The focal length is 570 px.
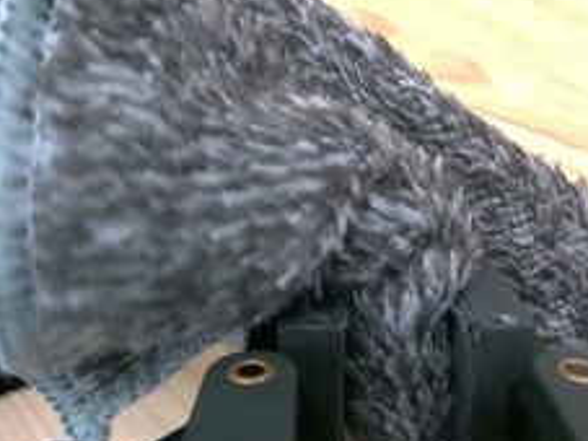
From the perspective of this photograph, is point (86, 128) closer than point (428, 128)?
Yes

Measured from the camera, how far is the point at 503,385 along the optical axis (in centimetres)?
7.3

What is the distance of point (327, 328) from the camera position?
0.075 metres

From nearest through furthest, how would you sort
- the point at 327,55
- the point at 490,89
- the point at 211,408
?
the point at 211,408 < the point at 327,55 < the point at 490,89

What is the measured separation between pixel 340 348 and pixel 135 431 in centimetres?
10.7

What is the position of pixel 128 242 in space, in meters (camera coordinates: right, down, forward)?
(-0.020, 0.003, 0.072)

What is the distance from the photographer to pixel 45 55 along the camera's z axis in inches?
2.80

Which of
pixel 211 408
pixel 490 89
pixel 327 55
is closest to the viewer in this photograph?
pixel 211 408

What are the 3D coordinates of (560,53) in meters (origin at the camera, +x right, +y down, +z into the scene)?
(0.080, -0.050, 0.165)

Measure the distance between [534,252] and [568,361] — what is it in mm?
34

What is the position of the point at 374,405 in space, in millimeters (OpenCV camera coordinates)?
(12, 27, 80)

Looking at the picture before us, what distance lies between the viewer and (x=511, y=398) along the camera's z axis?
7.2 cm

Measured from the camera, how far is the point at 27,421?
17.2cm

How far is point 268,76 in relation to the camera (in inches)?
3.31

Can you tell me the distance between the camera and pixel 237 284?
76mm

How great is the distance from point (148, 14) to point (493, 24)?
0.133 metres

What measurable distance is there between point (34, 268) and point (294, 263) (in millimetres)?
32

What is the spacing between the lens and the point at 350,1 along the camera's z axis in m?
0.196

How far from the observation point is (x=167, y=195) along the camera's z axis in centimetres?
7.4

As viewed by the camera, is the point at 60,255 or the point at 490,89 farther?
the point at 490,89

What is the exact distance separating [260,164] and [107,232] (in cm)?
2.1
